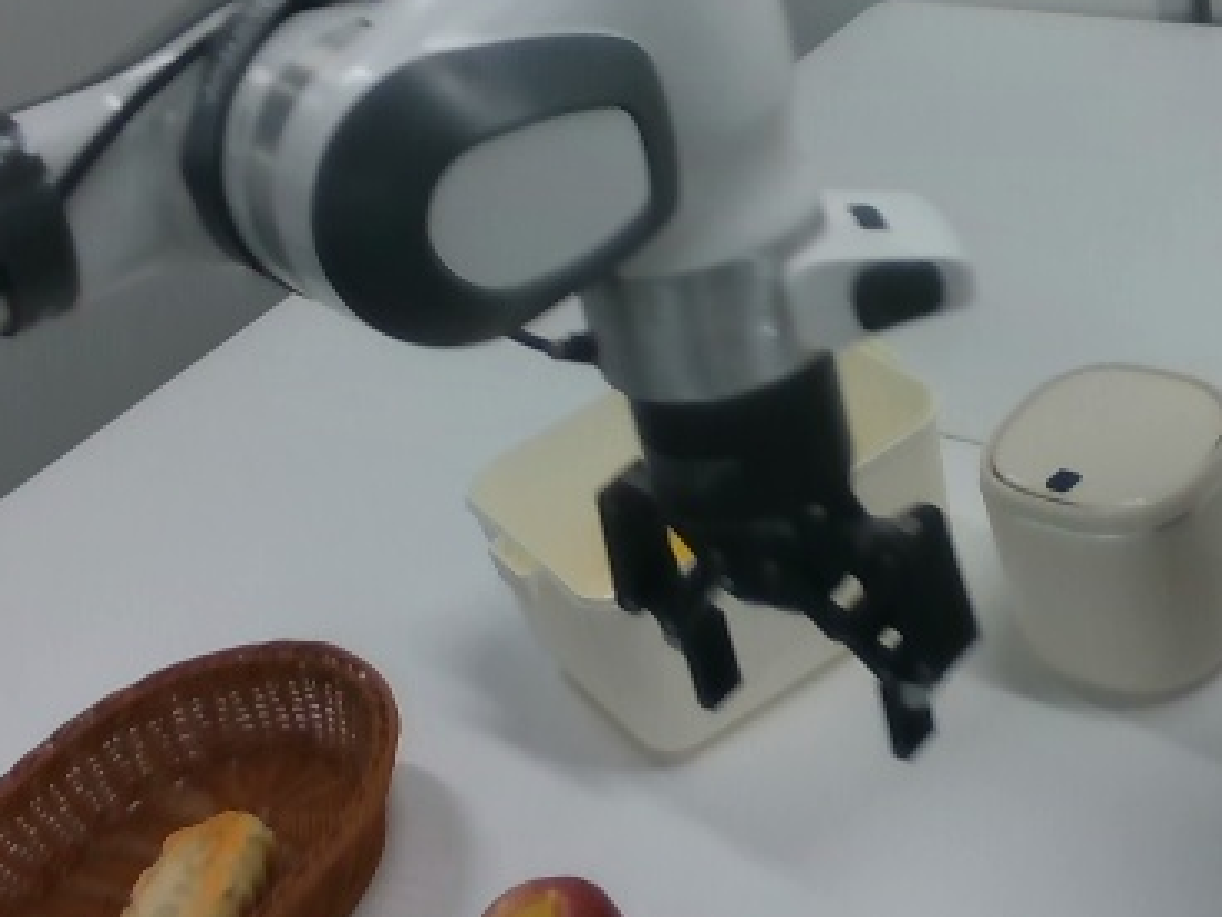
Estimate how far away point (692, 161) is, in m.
0.62
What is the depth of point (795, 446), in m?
0.68
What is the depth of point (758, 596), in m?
0.74
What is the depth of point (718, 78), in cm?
61.3
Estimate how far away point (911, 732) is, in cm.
74.1
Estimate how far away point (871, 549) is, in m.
0.70
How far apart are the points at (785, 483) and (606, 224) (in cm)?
13.7
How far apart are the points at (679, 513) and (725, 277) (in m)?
0.10
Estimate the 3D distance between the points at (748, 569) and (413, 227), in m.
0.23
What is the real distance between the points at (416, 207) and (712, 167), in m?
0.11
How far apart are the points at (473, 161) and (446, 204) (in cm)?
1.4
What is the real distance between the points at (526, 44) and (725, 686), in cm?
31.7
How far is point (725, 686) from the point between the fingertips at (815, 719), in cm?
4.3
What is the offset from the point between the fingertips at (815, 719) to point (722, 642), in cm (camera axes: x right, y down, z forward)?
-3.7, -2.7, 1.7
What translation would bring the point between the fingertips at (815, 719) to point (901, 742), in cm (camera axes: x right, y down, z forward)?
3.2, 0.2, -3.9
